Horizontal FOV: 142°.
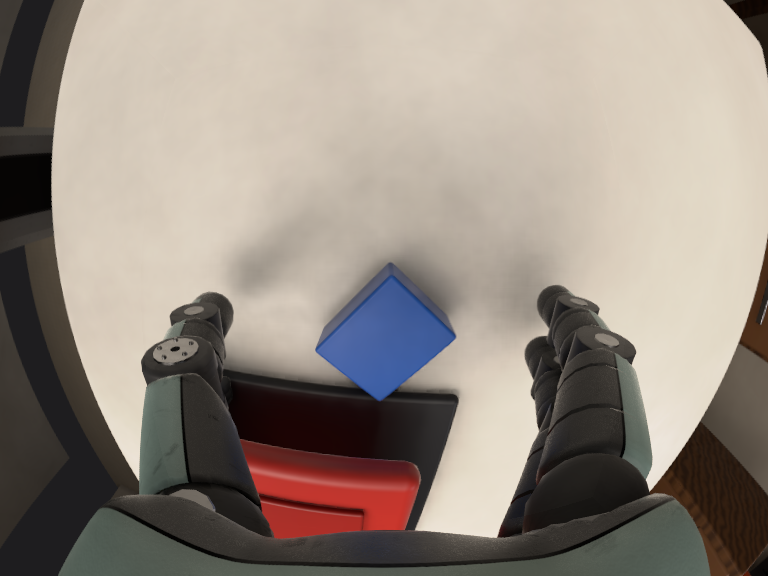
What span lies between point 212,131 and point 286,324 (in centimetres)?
13.0

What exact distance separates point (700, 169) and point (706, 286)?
0.367 ft

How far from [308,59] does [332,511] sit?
0.257m

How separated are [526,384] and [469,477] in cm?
11.1

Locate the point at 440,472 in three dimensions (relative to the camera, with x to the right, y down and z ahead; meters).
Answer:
(0.050, 0.162, 0.235)

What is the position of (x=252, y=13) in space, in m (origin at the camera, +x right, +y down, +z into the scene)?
(-0.081, -0.169, 0.125)

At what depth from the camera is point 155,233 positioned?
169mm

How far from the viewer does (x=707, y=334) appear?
0.197m

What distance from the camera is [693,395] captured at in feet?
0.735

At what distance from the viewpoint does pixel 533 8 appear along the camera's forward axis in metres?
0.122

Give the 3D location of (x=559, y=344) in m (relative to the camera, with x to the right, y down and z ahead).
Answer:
(0.067, 0.022, 0.103)

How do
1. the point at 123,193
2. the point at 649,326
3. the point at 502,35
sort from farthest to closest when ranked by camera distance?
the point at 649,326 > the point at 123,193 > the point at 502,35

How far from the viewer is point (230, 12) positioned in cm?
12.3

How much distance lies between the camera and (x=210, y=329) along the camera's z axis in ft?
0.368

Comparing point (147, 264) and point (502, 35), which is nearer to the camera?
point (502, 35)

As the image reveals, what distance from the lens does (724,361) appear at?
0.693ft

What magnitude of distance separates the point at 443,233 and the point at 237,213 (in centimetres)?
12.2

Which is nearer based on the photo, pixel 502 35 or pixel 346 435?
pixel 502 35

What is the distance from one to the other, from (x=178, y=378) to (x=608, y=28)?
30.4 centimetres

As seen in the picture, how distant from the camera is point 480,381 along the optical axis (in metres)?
0.203

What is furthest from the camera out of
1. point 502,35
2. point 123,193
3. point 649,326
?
point 649,326

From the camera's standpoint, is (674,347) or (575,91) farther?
(674,347)

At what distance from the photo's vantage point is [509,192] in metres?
0.163
